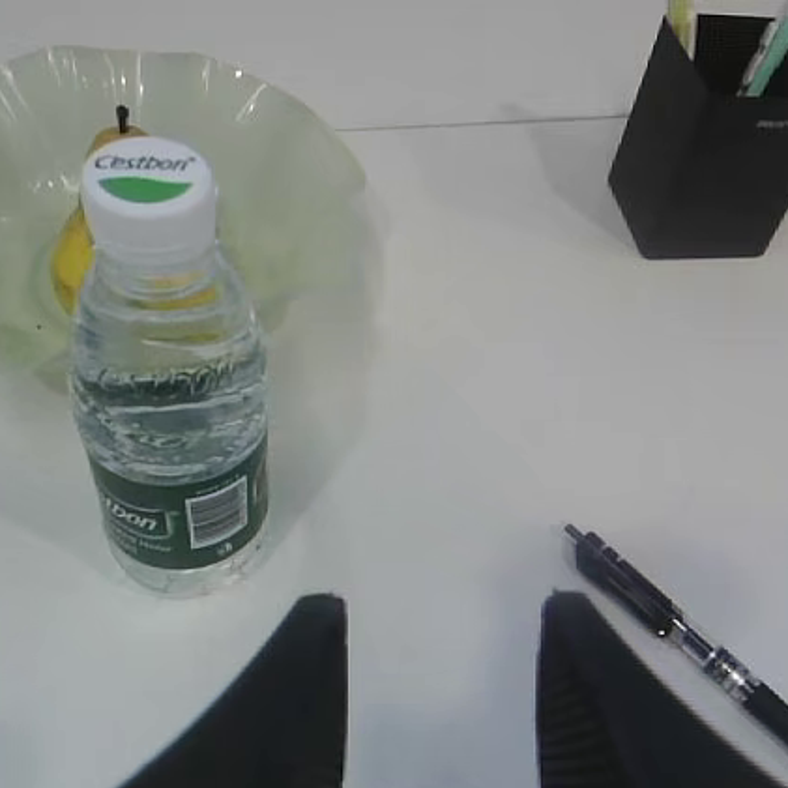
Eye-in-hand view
Would 'it's to the left of the green-bodied pen located at (781, 36)' be a correct hint for locating the bottle located at (169, 365) in this photo?
yes
If the items were numbered upward starting from the bottom of the picture, which of the black pen located at (601, 566) or the green-bodied pen located at (781, 36) gets the larger number?
the green-bodied pen
Suppose a bug flipped the camera feed horizontally. Would the black pen located at (601, 566) then show up to the right or left of the green-bodied pen located at (781, 36)?
right
Between the black pen located at (601, 566) and the bottle located at (169, 365), which would min() with key set to pixel x return, the black pen located at (601, 566) or the bottle located at (169, 365)?
the bottle
Suppose a haze effect is added that grows stronger toward the bottom of the picture; which of the bottle located at (169, 365) or the black pen located at (601, 566) looks hazier?
the black pen
